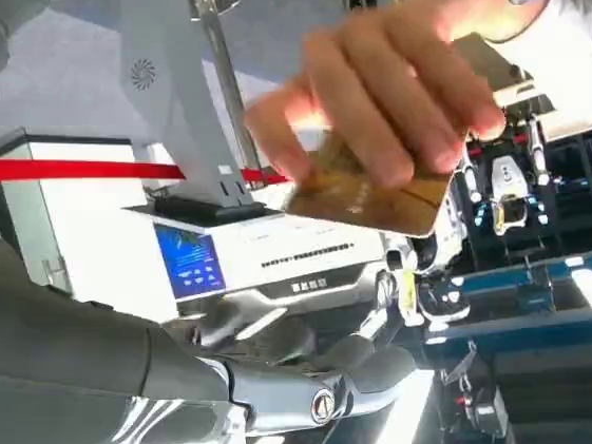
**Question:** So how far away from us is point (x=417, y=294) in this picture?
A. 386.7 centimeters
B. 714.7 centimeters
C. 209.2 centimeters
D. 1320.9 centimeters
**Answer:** C

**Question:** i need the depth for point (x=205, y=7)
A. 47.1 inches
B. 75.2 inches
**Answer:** B

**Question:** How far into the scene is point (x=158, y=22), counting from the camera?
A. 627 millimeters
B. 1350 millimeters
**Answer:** B

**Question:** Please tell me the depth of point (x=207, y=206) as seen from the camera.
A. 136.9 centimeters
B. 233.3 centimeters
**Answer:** A

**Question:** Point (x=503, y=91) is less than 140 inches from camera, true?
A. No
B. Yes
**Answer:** B

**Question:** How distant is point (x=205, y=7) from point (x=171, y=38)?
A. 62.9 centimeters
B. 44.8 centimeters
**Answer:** A

